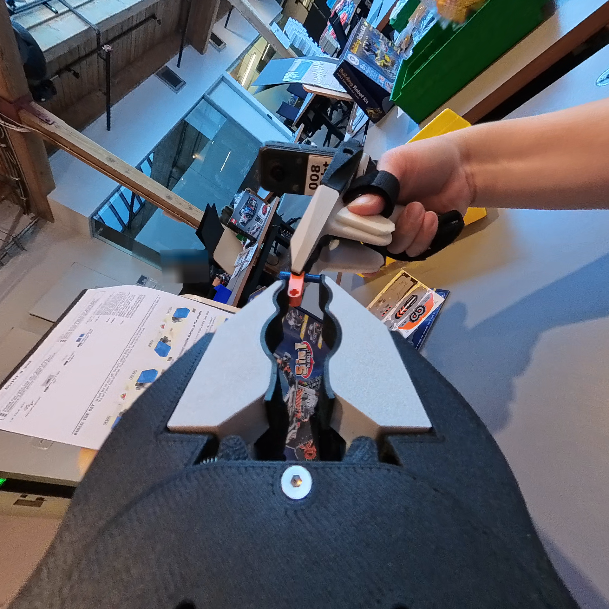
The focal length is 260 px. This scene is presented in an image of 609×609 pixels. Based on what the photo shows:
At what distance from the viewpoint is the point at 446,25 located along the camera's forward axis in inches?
24.46

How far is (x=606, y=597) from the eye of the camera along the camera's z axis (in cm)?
18.2

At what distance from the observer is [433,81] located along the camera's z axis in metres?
0.605

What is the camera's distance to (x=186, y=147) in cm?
484.3

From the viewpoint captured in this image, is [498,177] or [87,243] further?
[87,243]

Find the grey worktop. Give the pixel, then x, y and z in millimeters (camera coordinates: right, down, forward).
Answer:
(527, 428), at (224, 125, 257)

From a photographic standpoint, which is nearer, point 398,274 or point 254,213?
point 398,274

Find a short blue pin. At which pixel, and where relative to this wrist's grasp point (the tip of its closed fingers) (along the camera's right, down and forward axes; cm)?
[313,277], offset (0.6, -0.1, -0.6)

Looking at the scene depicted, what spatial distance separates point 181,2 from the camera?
4.735 metres

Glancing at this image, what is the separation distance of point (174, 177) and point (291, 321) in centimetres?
521.7

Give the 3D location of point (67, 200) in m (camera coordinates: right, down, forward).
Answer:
(-3.204, -1.398, 3.449)

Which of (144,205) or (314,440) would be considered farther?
(144,205)

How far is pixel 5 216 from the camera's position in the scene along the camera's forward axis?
3498 mm

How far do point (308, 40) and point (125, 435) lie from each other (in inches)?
250.42

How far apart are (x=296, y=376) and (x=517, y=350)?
29.6cm

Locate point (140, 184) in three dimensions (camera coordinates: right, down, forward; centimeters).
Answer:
(-177.7, -129.9, 277.1)

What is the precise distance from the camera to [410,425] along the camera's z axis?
6.4 centimetres

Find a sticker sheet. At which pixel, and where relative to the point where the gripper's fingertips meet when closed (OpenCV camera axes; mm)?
(408,310), offset (183, 24, 295)

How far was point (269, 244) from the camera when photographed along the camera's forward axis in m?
2.227

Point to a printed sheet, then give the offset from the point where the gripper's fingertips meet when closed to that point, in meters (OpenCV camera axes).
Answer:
[99,346], offset (-0.361, 0.088, 0.297)

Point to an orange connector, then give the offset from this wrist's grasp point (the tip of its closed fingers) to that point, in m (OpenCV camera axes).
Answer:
(294,291), offset (-0.005, 0.008, -0.015)

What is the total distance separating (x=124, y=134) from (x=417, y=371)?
5.742 meters

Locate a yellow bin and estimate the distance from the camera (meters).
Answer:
(441, 125), 0.478 meters
